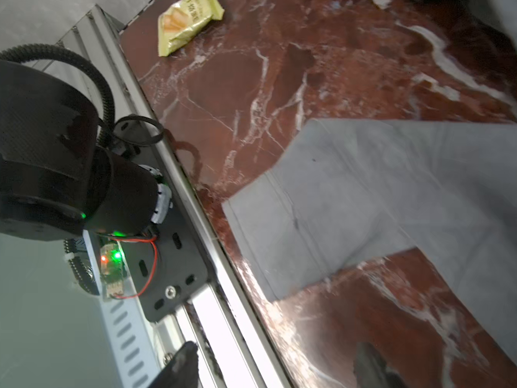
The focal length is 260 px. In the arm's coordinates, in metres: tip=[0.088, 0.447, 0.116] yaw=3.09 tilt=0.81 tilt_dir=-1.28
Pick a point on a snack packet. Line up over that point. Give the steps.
Snack packet: at (189, 13)
Spot straight below the gripper: (317, 320)
Offset right in the picture ≈ -0.121 m
Offset up in the picture ≈ 0.294 m
Picture right, in the arm's axes = (cos(yaw), sin(yaw)) = (cos(3.09), sin(3.09)) = (-0.999, 0.052)
Picture up, in the arm's axes = (-sin(yaw), cos(yaw)) = (-0.052, -0.999)
Move = offset right × picture right + offset up × picture up = -0.121 × (-0.999, 0.052) + 0.294 × (-0.052, -0.999) = (0.106, -0.300) m
New position = tip + move = (0.088, 0.447) + (0.106, -0.300) = (0.194, 0.147) m
Length of the move = √(0.106² + (-0.300)²) = 0.318 m
Lined up already (within 0.02 m)? 0.318 ≥ 0.02, so no
